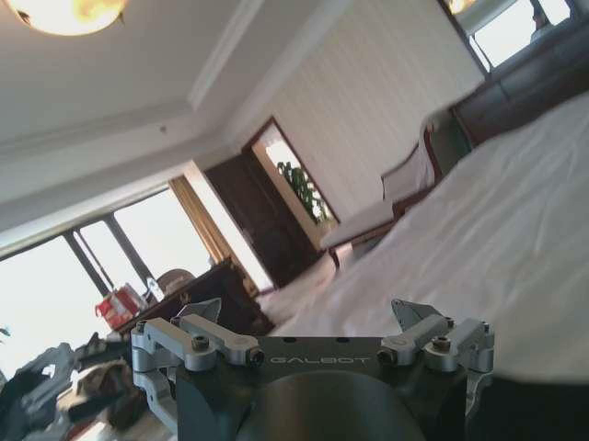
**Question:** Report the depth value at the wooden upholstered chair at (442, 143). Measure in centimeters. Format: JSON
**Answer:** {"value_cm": 296.1}

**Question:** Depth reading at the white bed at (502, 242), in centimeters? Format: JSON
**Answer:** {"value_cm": 54.4}

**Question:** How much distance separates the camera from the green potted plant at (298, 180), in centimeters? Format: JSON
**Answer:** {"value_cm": 522.8}

